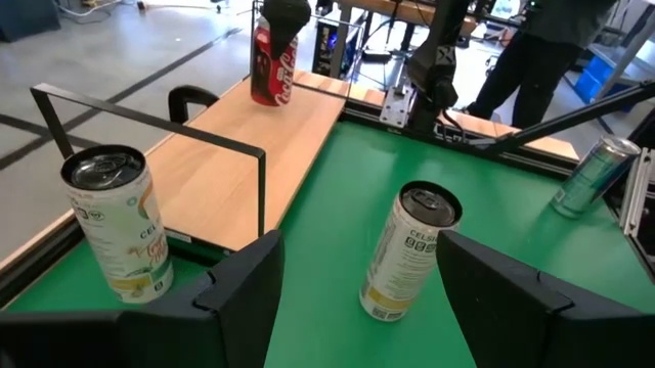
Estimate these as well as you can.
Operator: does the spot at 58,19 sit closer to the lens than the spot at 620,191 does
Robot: No
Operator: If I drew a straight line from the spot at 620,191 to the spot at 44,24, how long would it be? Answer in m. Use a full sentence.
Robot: The spot at 44,24 lies at a distance from the spot at 620,191 of about 3.73 m.
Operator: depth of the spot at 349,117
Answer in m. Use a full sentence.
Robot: The z-distance from the camera to the spot at 349,117 is 0.69 m.
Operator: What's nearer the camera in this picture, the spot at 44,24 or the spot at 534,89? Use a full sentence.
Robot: Depth-wise, of the spot at 44,24 and the spot at 534,89, the nearer is the spot at 534,89.
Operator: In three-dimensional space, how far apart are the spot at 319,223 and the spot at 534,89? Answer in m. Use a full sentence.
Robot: The direct distance between the spot at 319,223 and the spot at 534,89 works out to 1.69 m.
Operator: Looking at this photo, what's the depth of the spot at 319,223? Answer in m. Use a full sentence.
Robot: Measured from the camera, the spot at 319,223 is 0.46 m away.
